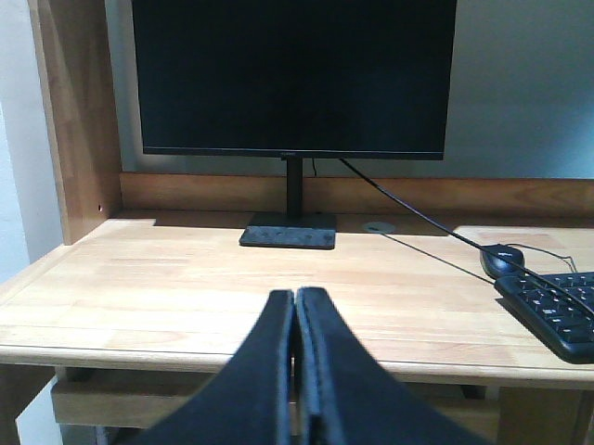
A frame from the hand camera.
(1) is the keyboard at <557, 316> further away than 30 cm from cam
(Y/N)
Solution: Y.
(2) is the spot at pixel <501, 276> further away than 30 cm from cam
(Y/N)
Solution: Y.
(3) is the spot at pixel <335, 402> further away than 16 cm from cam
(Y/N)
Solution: N.
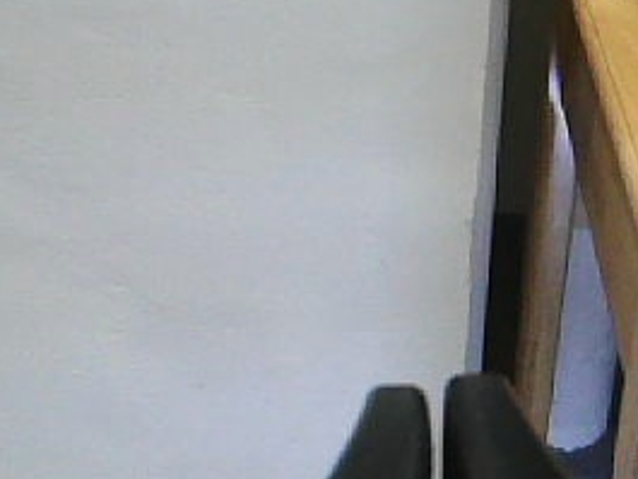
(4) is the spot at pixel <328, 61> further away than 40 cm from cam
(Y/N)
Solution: Y.
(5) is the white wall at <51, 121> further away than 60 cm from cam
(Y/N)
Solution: Y.
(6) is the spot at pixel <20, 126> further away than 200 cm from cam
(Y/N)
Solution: N.
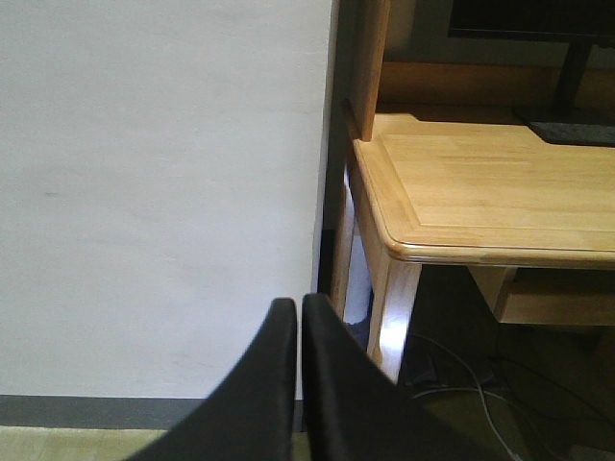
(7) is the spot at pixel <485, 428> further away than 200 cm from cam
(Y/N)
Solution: N.
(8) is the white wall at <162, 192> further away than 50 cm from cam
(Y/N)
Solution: Y.
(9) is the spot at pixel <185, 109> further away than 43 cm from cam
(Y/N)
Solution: Y.
